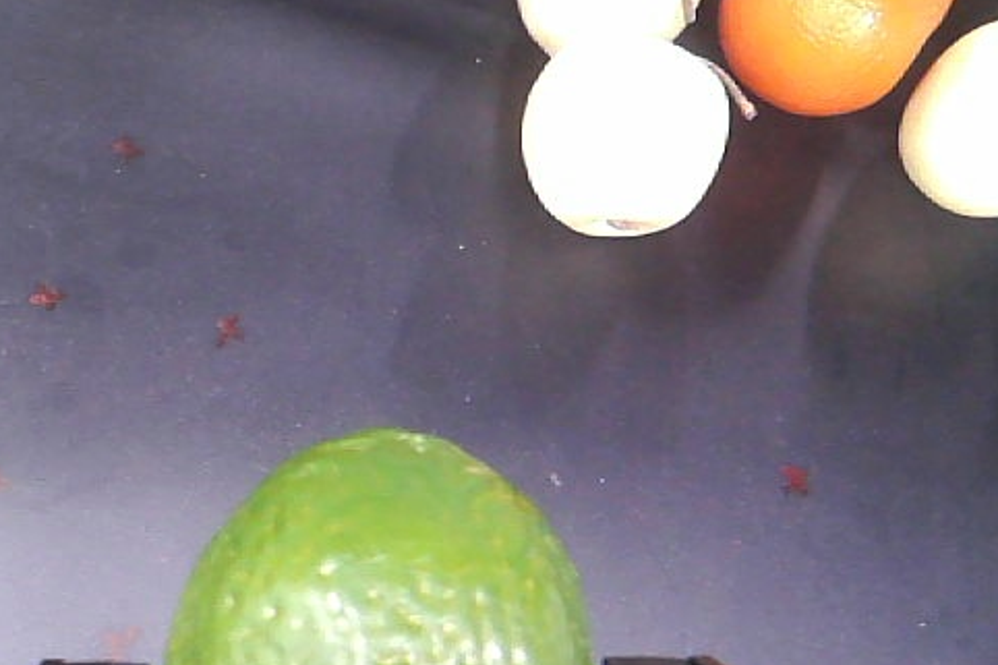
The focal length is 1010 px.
Operator: In this photo, which edge of the orange at pixel 820,56 faces toward the pale round fruit at pixel 628,119: left or right?
Robot: Left
Operator: Seen through the back of a slide of this image, which side holds the orange at pixel 820,56, right or left?
Robot: Left
